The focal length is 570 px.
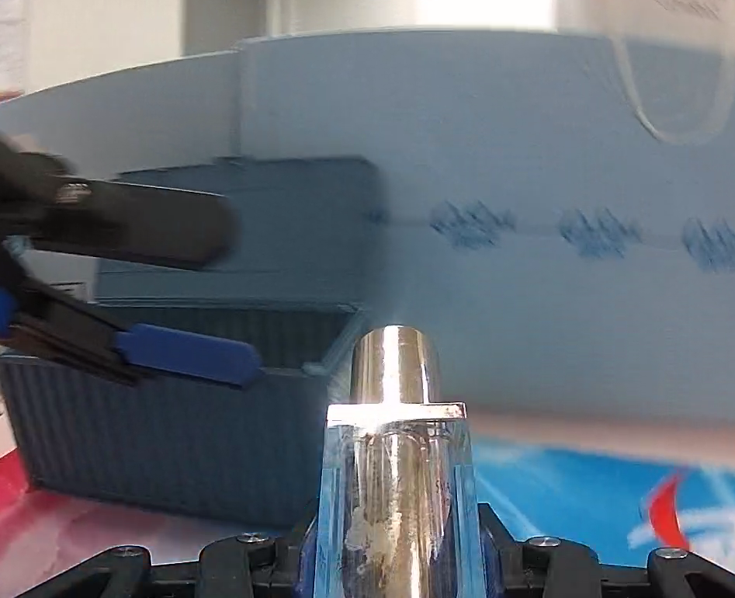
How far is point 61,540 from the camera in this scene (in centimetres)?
26.2

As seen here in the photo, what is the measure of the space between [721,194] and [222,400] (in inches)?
13.10

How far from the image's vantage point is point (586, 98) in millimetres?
341

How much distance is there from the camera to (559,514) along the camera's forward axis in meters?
0.285

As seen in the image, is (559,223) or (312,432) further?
(559,223)

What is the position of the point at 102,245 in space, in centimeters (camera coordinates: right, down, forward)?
(-6.0, -1.3, 12.2)

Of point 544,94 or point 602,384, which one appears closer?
point 544,94

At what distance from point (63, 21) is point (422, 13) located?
8.022ft

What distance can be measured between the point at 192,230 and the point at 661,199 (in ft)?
1.055

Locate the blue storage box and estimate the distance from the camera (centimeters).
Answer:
(168, 436), 27.7 centimeters

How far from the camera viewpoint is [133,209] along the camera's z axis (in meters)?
0.123

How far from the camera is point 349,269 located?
35.4cm

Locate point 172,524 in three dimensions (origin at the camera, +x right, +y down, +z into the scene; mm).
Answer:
(-107, 119, 285)

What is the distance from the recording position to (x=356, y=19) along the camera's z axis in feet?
12.872

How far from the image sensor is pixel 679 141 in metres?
0.332

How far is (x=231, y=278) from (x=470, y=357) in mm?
173

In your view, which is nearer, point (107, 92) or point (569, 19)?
point (569, 19)

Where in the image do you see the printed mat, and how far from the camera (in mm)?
[572, 483], 313 mm

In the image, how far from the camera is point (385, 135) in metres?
0.378
